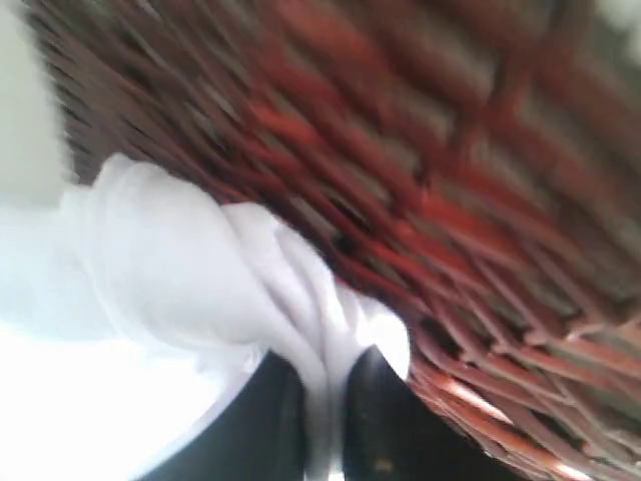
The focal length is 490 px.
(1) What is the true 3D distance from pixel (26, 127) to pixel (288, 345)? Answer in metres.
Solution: 0.312 m.
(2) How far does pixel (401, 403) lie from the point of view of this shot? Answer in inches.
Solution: 3.2 in.
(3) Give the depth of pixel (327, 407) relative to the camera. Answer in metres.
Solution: 0.090 m.
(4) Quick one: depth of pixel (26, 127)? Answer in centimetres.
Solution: 33.3 cm.
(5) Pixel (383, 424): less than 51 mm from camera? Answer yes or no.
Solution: No.
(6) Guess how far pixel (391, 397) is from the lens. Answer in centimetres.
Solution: 8.3 cm.
